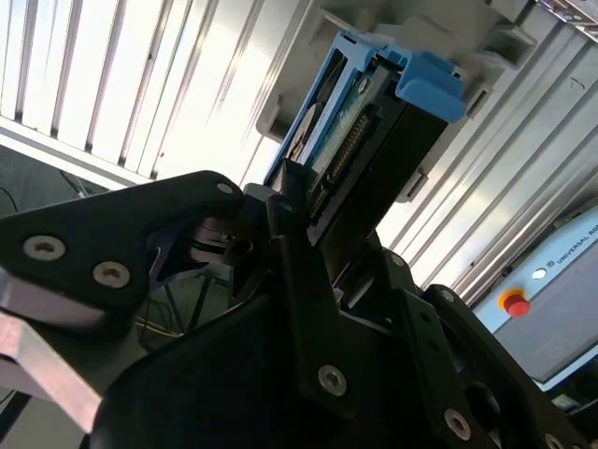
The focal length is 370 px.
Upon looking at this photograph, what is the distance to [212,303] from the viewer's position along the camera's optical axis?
163.7 cm

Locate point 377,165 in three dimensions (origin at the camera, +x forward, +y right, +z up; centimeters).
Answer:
(10.4, 2.2, 1.6)

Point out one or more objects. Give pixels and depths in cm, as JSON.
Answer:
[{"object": "disk", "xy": [368, 123], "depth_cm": 10.5}]

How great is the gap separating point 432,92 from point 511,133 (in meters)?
0.403

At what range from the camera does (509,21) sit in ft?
1.190

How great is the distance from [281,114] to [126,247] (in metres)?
0.358

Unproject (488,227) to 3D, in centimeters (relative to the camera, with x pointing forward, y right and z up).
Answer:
(49.0, 25.4, -0.7)

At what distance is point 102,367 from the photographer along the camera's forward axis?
0.062 m

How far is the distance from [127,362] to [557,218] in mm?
559

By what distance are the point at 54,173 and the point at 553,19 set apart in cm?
151.8

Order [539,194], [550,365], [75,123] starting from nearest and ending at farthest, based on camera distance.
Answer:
[75,123] < [539,194] < [550,365]

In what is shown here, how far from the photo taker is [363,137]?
106 mm

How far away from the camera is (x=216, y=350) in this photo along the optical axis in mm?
68

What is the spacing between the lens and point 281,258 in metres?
0.090

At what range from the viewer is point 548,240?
46.1 centimetres

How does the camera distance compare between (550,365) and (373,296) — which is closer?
(373,296)

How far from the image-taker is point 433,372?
0.077 m
